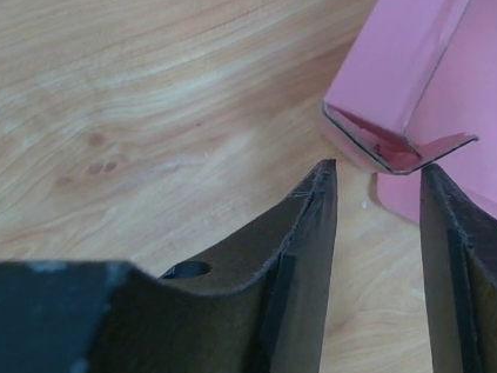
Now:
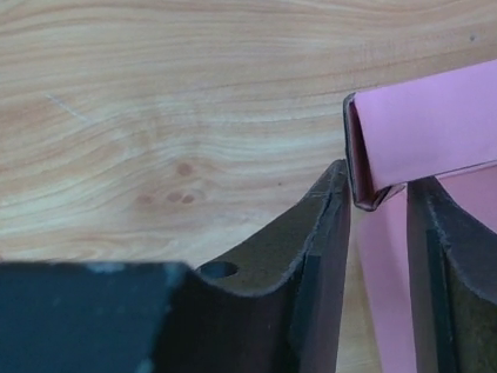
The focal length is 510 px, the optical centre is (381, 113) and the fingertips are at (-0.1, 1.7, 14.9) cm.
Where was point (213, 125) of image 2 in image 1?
[111, 88]
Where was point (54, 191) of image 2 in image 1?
out of view
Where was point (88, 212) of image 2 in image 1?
[5, 212]
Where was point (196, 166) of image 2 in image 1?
[107, 133]
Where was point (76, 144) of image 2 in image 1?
out of view
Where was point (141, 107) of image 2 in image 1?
[24, 92]
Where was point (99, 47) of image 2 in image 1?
out of view
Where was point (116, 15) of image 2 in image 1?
out of view
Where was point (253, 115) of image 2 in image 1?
[150, 67]
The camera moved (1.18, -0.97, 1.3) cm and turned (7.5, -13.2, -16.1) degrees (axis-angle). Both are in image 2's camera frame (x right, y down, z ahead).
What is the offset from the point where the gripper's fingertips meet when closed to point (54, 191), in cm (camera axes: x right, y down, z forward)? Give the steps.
Match in image 1: out of view, so can't triangulate
Estimated depth ≈ 19.4 cm
Right of the camera ≈ -12.6 cm
Down from the camera ≈ 3.0 cm
Offset = (right, down, depth) − fingertips = (-12.6, 3.0, 19.4) − (-0.1, 1.7, 14.9) = (-12.5, 1.3, 4.5) cm
If I closed now, would that point be between the fingertips? no
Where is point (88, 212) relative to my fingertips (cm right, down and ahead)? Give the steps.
Match in image 1: (5, 212)
Lens distortion: small
Corrected for the turn = (5, 212) rotated by (-7.5, 13.2, 16.1) degrees = (137, 183)
Parallax in x = 137 − 88 = 49 px
Pixels from centre = 137 − 381 = -244 px
Depth = (focal length × move right − pixels from centre × move ahead) ÷ parallax = (510 × 1.18 − (-244) × 1.3) ÷ 49 = (601.8 − (-317.2)) ÷ 49 = 919 ÷ 49 = 18.8 cm
Right of the camera = (x − centre x) × depth ÷ focal length = (88 − 381) × 18.8 ÷ 510 = -10.8 cm
Down from the camera = (y − centre y) × depth ÷ focal length = (212 − 113) × 18.8 ÷ 510 = 3.6 cm
Offset = (right, down, depth) − fingertips = (-10.8, 3.6, 18.8) − (-0.1, 1.7, 14.9) = (-10.7, 1.9, 3.9) cm
If I closed now, would that point be between the fingertips? no
